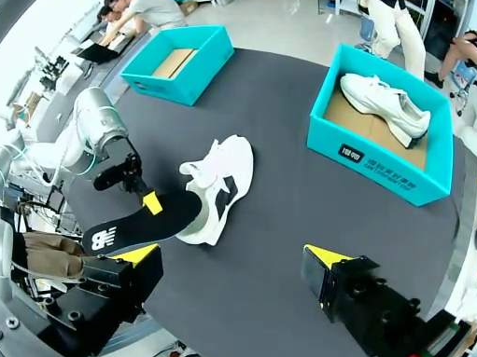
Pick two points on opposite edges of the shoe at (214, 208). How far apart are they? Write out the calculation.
True size ≈ 24.5 cm
Endpoints: (212, 244), (218, 144)
Size in pixels = √((218 - 212)² + (244 - 144)²) = 100 px
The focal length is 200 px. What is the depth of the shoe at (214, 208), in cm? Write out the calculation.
Depth = focal length · true size / size in pixels = 200 · 24.5 / 100 = 49.0 cm
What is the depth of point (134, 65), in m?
0.68
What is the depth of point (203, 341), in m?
0.40
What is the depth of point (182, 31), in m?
0.64
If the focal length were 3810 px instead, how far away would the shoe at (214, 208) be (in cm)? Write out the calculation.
Depth = focal length · true size / size in pixels = 3810 · 24.5 / 100 = 933.5 cm
